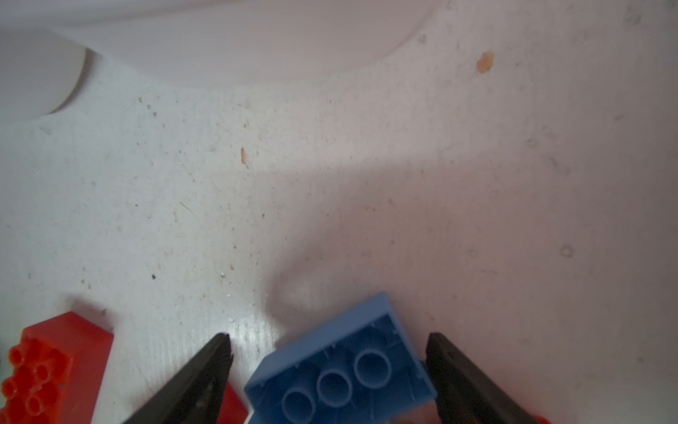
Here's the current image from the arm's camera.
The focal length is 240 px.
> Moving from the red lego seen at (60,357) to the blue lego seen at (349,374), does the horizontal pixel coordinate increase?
yes
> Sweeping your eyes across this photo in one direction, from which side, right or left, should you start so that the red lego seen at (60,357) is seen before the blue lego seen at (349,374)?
left
